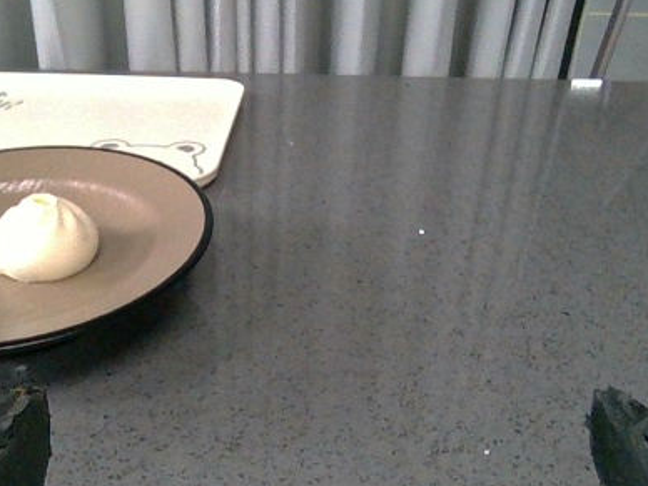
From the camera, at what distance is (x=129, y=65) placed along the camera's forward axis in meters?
0.791

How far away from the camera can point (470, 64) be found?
825mm

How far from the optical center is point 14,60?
0.813m

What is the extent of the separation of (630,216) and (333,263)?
0.758ft

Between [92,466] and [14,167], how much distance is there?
24.1 centimetres

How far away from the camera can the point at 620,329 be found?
1.233 feet

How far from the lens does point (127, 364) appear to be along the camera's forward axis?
0.324 meters

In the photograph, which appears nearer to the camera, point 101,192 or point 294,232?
point 101,192

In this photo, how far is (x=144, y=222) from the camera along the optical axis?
39.0cm

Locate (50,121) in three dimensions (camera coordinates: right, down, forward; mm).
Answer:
(-263, -118, 618)

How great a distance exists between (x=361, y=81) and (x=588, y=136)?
262 millimetres

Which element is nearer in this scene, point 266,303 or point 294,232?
point 266,303

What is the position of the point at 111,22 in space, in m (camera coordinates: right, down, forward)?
(-0.258, -0.268, 0.788)

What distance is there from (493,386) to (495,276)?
0.344 ft

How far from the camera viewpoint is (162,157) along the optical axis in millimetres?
551

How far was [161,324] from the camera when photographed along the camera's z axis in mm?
354

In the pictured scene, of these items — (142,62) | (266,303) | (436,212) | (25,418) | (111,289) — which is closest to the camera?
(25,418)

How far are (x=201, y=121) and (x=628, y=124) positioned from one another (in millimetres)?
418

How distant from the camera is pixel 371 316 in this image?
375 millimetres

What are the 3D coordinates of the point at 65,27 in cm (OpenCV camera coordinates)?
(-30.4, -25.5, 76.0)

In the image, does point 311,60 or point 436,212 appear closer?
point 436,212

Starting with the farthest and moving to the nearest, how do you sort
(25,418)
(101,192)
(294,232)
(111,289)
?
(294,232), (101,192), (111,289), (25,418)

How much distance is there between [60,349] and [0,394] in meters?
0.039
